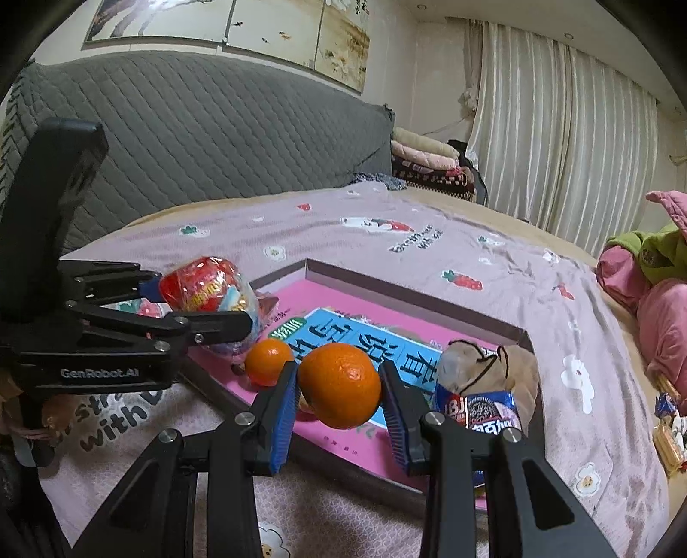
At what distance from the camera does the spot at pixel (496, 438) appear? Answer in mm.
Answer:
68
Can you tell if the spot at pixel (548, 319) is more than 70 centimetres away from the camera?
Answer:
no
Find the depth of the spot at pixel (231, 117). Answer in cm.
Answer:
66.6
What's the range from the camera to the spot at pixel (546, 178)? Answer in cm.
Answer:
172.2
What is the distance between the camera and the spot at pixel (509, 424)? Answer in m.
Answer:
0.115
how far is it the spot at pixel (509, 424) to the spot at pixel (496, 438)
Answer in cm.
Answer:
6.9
